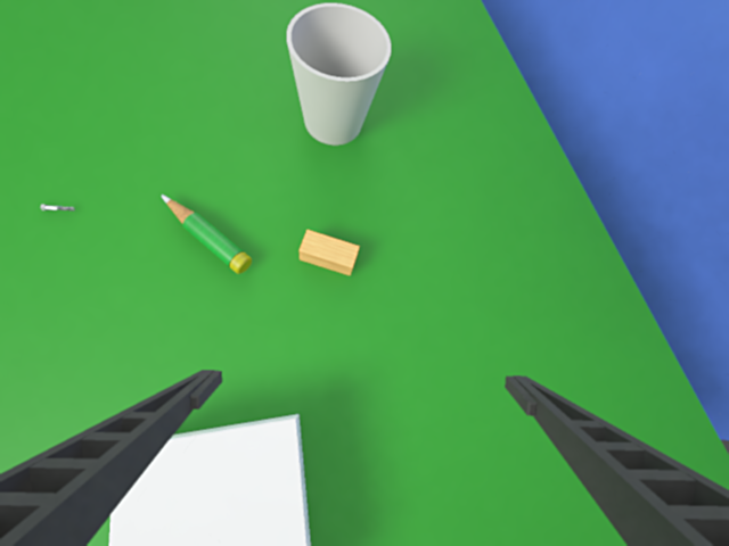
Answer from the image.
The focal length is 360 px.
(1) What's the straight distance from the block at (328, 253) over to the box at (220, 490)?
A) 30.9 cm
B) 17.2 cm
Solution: B
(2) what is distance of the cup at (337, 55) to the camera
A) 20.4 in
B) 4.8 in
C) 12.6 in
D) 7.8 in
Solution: C
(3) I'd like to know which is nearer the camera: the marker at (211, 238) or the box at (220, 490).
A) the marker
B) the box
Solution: B
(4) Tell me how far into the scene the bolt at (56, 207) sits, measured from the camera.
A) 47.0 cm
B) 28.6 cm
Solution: B
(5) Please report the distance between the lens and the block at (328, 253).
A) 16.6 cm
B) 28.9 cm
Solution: B
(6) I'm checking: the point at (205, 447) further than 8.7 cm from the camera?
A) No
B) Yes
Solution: B
